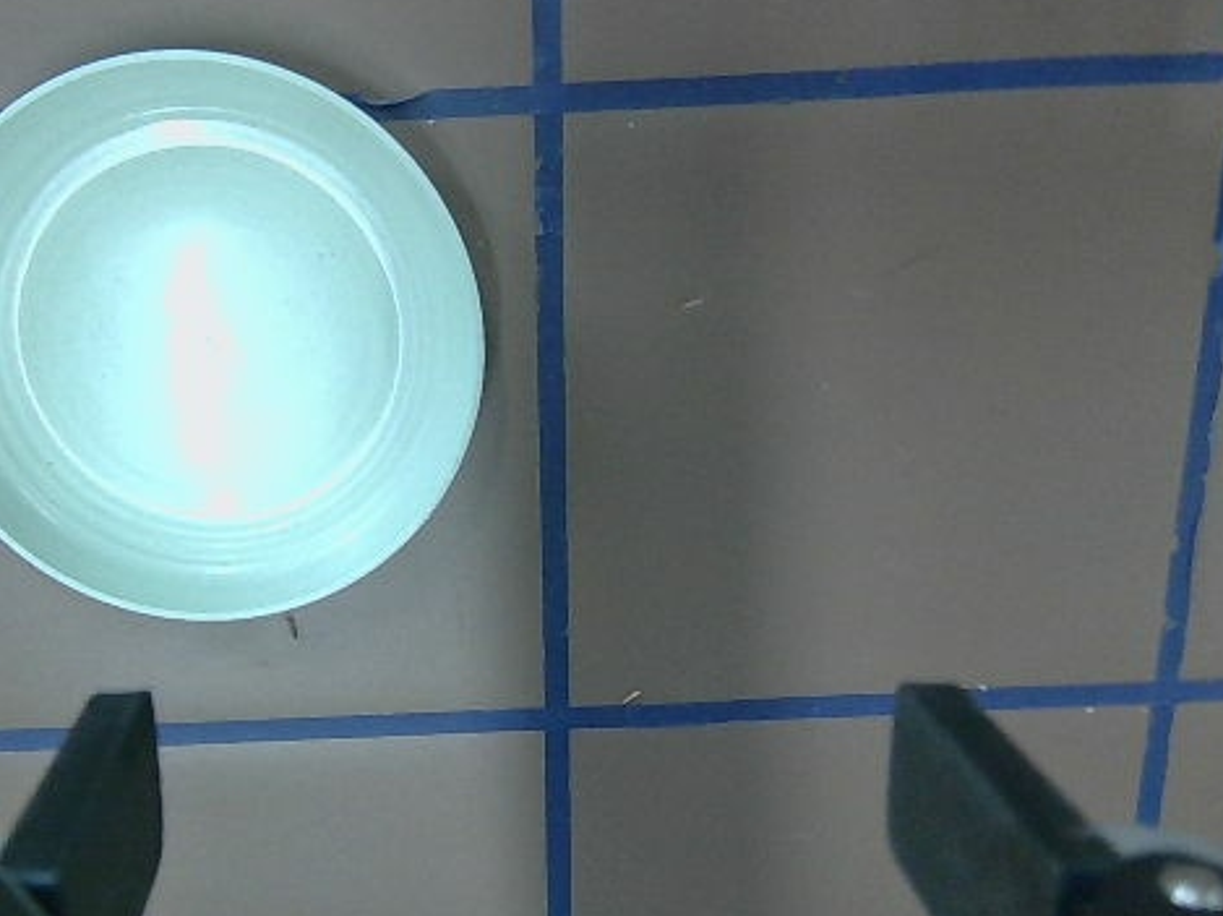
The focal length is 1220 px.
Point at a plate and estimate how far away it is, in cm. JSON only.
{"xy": [194, 330], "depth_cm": 43.2}
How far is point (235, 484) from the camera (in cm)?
44.5
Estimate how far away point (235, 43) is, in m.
0.410
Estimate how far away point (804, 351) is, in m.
0.438
